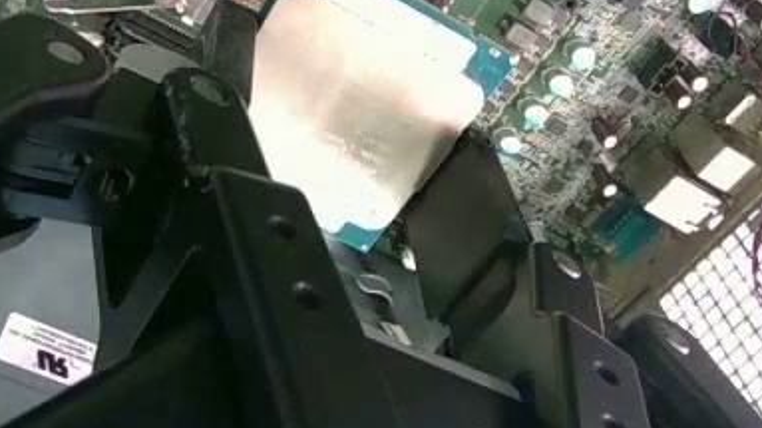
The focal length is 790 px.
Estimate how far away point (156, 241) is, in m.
0.099
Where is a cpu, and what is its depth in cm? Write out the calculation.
Location: (361, 114)
Endpoints: (257, 39), (442, 159)
Span in the image = sqrt((442 - 257)^2 + (159 - 39)^2) = 221 px
Actual span ≈ 4.2 cm
Distance from the camera = focal length * actual span / span in the image = 790 * 4.2 / 221 = 15.0 cm
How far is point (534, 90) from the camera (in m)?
0.290
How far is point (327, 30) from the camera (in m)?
0.137
